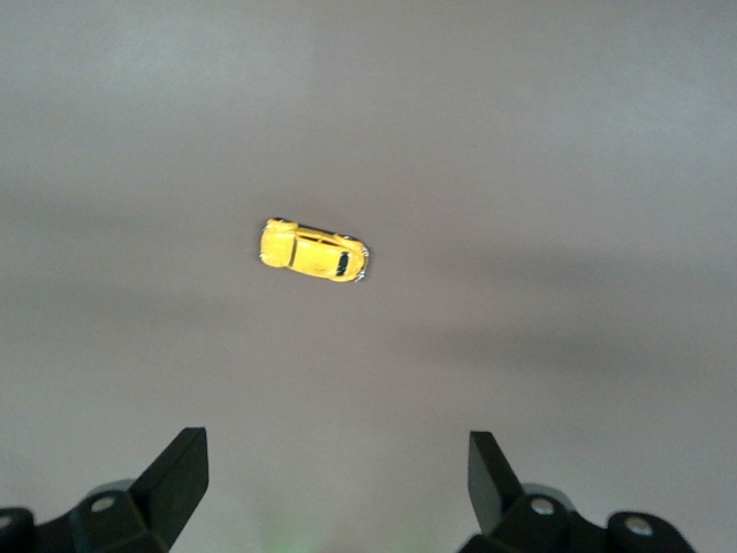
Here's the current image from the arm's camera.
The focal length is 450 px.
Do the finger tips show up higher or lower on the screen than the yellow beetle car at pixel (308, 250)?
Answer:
lower
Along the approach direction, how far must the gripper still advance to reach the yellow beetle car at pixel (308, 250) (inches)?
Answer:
10.9 in
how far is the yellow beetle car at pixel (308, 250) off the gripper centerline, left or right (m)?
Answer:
0.048 m left
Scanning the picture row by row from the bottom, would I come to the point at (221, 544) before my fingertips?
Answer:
yes
